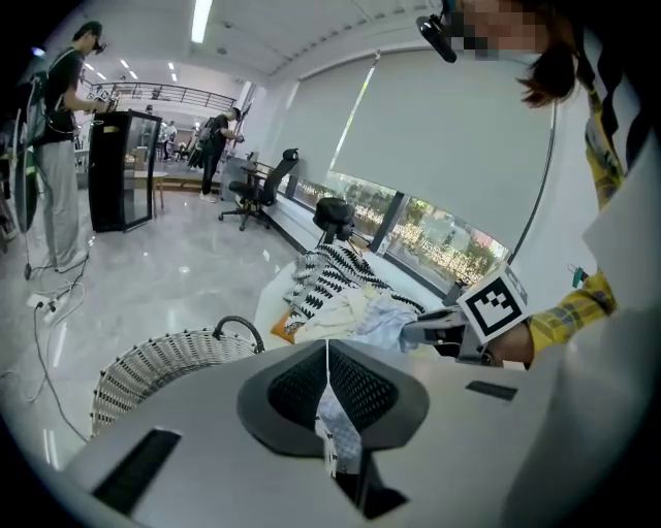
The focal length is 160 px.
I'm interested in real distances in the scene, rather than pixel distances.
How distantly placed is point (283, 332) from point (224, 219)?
6.081ft

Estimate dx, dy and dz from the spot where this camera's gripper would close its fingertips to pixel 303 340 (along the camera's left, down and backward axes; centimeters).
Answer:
(8.2, 19.3, -36.4)

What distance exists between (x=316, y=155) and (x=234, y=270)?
1591mm

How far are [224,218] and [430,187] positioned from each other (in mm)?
2226

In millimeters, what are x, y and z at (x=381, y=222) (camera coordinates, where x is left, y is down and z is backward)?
(-504, -391, -1337)

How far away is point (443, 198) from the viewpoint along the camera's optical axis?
0.85 m

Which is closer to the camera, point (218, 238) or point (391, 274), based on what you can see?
point (391, 274)

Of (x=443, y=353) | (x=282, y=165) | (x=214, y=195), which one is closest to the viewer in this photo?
(x=443, y=353)

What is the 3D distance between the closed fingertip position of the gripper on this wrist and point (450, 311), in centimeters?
21.4

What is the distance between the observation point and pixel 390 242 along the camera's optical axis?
4.272 feet

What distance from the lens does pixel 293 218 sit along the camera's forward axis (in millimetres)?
1723

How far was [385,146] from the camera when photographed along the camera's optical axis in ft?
3.54

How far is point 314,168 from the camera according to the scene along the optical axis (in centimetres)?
168.3

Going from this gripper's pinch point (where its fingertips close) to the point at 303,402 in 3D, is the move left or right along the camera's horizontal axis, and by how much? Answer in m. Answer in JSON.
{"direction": "left", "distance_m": 0.022}

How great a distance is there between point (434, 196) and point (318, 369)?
122.2cm

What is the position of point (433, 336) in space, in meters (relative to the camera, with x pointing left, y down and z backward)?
(-0.153, 0.102, -0.185)

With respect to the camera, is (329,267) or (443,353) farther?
(329,267)

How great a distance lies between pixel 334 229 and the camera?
4.244ft

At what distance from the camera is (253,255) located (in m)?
1.33

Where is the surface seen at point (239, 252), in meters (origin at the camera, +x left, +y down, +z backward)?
(0.771, -0.118, -1.281)

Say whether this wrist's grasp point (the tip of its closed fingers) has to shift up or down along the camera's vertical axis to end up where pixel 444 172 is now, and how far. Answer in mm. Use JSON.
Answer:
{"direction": "up", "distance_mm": 685}

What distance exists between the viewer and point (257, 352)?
0.28 m

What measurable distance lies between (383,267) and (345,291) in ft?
2.01

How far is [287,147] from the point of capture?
2040mm

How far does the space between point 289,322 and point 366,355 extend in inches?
20.64

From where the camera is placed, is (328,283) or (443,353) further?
(328,283)

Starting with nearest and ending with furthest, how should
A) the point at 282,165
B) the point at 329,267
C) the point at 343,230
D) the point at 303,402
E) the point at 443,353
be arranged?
1. the point at 303,402
2. the point at 443,353
3. the point at 329,267
4. the point at 343,230
5. the point at 282,165
